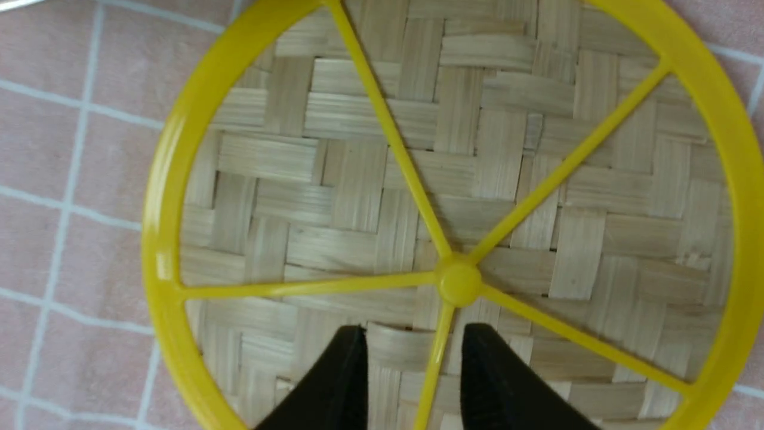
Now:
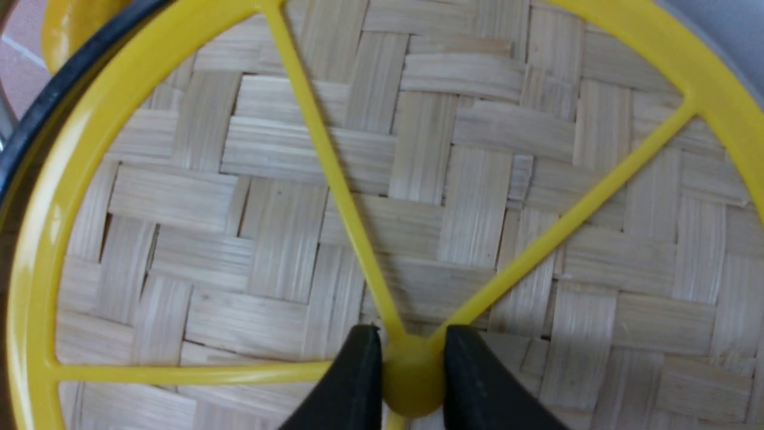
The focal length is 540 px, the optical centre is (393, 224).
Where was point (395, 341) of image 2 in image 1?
moved
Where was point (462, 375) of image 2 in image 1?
on the gripper
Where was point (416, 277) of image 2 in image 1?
moved
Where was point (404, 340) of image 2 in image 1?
moved
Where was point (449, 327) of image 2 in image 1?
on the gripper
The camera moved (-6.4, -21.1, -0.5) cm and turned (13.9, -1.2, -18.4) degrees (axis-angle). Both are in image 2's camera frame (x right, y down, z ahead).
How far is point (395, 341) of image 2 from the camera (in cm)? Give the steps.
Same point in image 1: it moved, so can't triangulate
Depth ≈ 11.2 cm
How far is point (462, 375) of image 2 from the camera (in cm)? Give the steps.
Same point in image 1: it moves with the camera, so can't triangulate
Depth ≈ 9.3 cm
